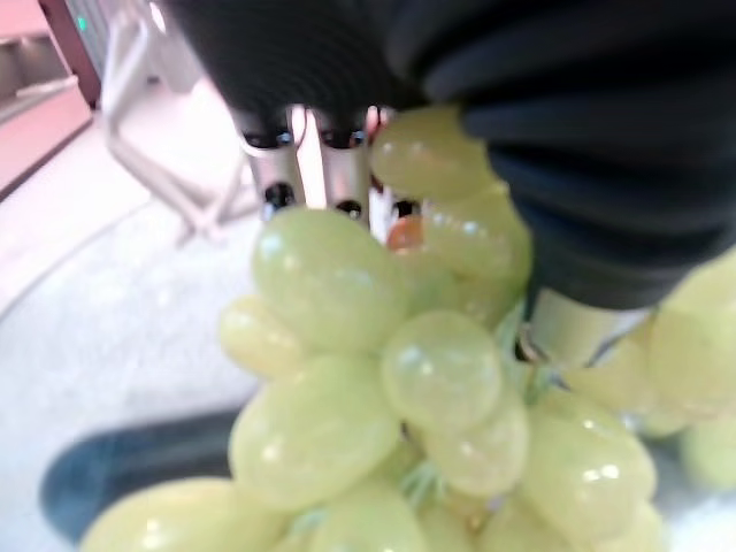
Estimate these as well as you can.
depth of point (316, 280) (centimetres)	7.9
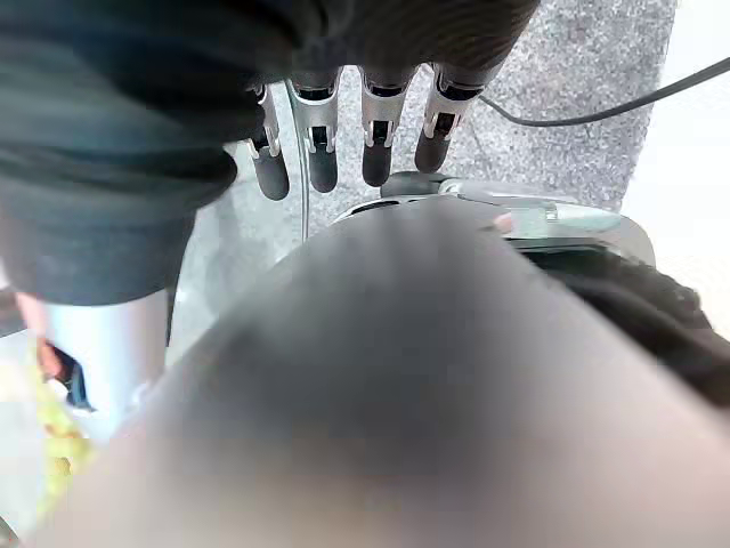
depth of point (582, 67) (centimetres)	55.8
